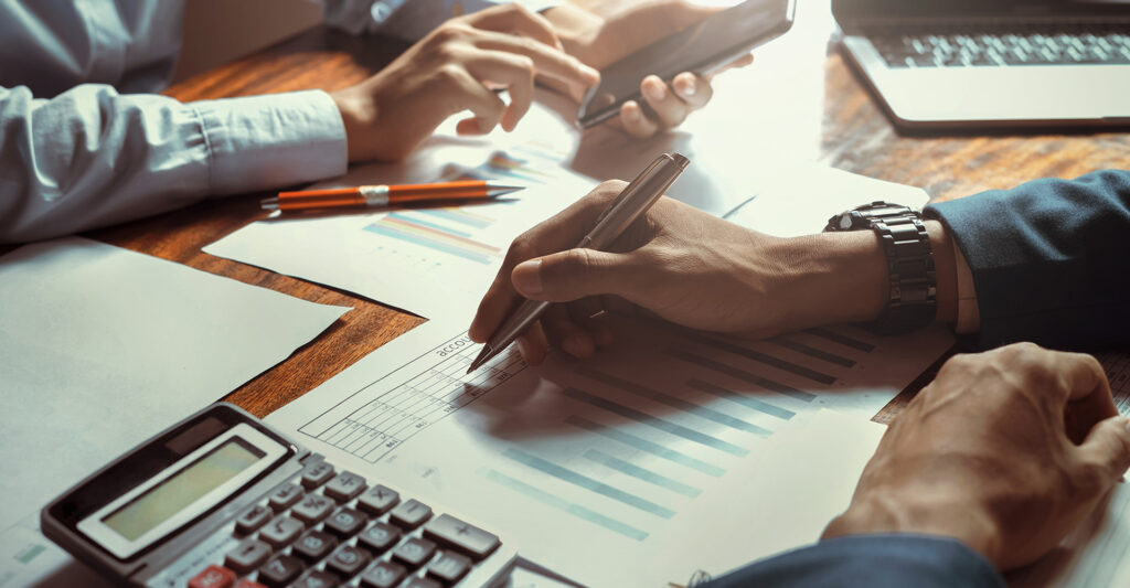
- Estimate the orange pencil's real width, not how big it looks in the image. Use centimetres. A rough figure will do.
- 1 cm
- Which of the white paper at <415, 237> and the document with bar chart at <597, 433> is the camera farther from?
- the white paper
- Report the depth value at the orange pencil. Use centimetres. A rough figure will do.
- 64 cm
